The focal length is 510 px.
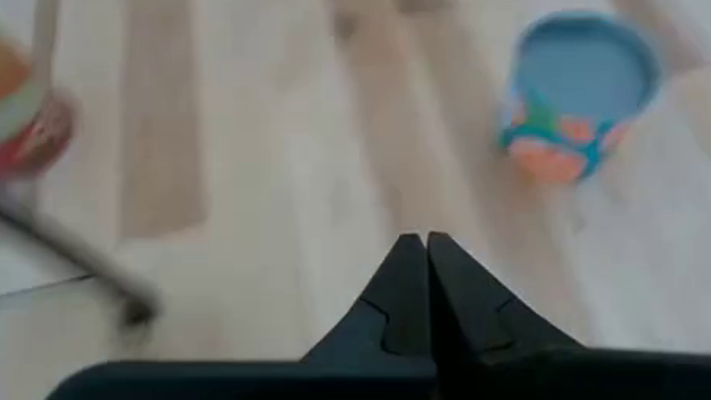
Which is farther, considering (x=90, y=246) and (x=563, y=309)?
(x=90, y=246)

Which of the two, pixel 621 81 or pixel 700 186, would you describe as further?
pixel 700 186

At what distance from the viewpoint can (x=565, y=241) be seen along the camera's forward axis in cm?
24.6

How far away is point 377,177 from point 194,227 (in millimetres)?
96

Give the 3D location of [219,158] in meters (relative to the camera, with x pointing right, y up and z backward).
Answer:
(-0.073, 0.023, -0.278)

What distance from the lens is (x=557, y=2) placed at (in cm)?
31.5

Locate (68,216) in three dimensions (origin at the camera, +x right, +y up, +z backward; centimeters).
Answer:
(-14.9, -0.8, -26.8)

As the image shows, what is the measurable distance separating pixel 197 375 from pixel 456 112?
263 mm

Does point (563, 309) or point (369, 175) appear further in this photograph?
point (369, 175)

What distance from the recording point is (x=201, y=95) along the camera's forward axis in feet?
0.980

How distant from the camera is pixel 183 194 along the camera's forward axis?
0.270m

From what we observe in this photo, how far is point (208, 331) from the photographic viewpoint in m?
0.237

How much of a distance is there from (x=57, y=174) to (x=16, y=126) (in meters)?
0.035

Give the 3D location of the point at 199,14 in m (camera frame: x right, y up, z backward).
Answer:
(-0.102, 0.121, -0.328)

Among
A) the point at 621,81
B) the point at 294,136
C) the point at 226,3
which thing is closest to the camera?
the point at 621,81

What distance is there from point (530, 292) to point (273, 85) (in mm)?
180

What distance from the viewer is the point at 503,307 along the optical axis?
7.2 cm

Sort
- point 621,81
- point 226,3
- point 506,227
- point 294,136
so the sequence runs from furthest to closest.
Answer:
1. point 226,3
2. point 294,136
3. point 506,227
4. point 621,81

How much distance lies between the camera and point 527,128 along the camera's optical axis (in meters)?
0.237

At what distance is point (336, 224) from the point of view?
25.7 centimetres

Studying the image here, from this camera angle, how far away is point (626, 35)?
0.754 ft

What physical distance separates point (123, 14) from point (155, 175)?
13.0 centimetres

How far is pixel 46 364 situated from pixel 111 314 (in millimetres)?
27
